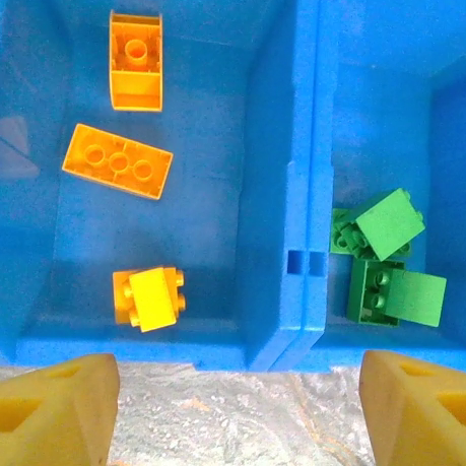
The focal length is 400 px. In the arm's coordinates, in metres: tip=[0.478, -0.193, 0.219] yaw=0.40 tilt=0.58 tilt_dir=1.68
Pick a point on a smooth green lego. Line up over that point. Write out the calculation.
Smooth green lego: at (377, 228)
Spot straight below the gripper: (187, 303)
Offset right in the image ≈ 0.114 m
Offset up in the image ≈ 0.049 m
Image right, in the arm's axes = (cos(yaw), sin(yaw)) = (cos(0.40), sin(0.40)) = (0.921, 0.389)
Image up, in the arm's axes = (-sin(yaw), cos(yaw)) = (-0.389, 0.921)
Move = offset right × image right + offset up × image up = 0.114 × (0.921, 0.389) + 0.049 × (-0.389, 0.921) = (0.086, 0.089) m
Target = tip + move = (0.478, -0.193) + (0.086, 0.089) = (0.564, -0.104) m
Distance to move = √(0.086² + 0.089²) = 0.124 m
Lined up to begin with (within 0.02 m)? 0.124 ≥ 0.02, so no
